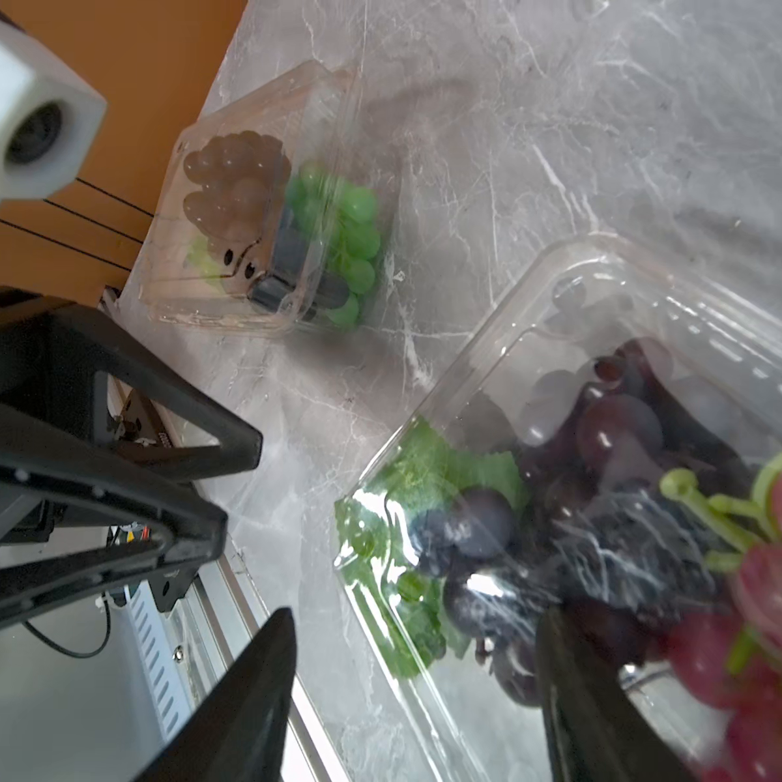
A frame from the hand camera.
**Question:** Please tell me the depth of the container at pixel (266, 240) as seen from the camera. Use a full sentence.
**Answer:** Measured from the camera, the container at pixel (266, 240) is 205 millimetres away.

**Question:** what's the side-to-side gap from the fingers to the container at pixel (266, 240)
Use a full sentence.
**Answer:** Measured left/right from the fingertips, the container at pixel (266, 240) sits 71 millimetres to the left.

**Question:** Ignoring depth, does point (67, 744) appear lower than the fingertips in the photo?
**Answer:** Yes.

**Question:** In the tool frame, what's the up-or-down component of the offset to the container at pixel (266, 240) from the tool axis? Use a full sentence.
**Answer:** According to the wrist camera, the container at pixel (266, 240) sits relative to the claw's center line at 51 millimetres up.

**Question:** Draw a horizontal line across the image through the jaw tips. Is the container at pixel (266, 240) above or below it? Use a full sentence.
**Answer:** In the image, the container at pixel (266, 240) is above the jaw tips.

